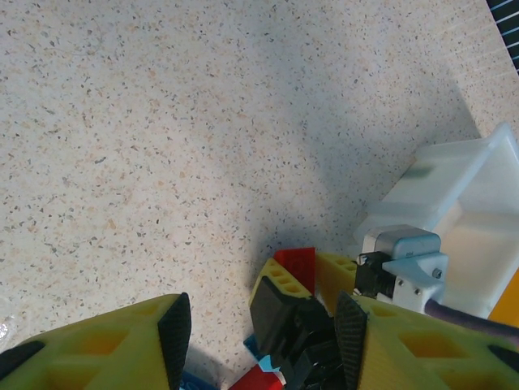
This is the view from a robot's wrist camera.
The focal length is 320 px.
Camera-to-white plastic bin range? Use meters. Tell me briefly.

About 0.356 m from the camera.

